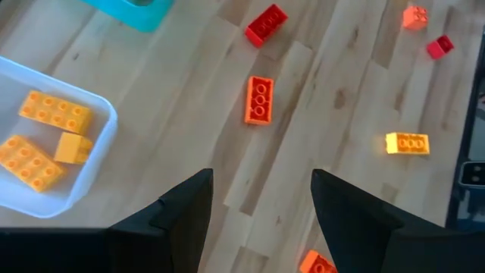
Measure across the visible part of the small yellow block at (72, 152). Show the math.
Real size ≈ 3.1 cm
Edge pixels: (70, 162), (78, 135)
Size in pixels = √((78 - 70)² + (162 - 135)²) = 28 px
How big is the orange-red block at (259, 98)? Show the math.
Real size ≈ 6.8 cm
Edge pixels: (257, 123), (261, 77)
Size in pixels = √((261 - 257)² + (123 - 77)²) = 46 px
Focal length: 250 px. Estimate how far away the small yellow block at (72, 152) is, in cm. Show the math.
Distance from the camera = focal length · real size / size in pixels = 250 · 3.1 / 28 = 27.7 cm
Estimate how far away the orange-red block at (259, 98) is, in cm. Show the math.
Distance from the camera = focal length · real size / size in pixels = 250 · 6.8 / 46 = 37.0 cm
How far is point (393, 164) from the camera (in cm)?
40.4
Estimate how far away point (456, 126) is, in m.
0.451
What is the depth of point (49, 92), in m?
0.301
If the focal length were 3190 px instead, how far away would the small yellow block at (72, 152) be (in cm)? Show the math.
Distance from the camera = focal length · real size / size in pixels = 3190 · 3.1 / 28 = 353.2 cm
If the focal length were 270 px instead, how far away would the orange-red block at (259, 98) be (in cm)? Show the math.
Distance from the camera = focal length · real size / size in pixels = 270 · 6.8 / 46 = 39.9 cm
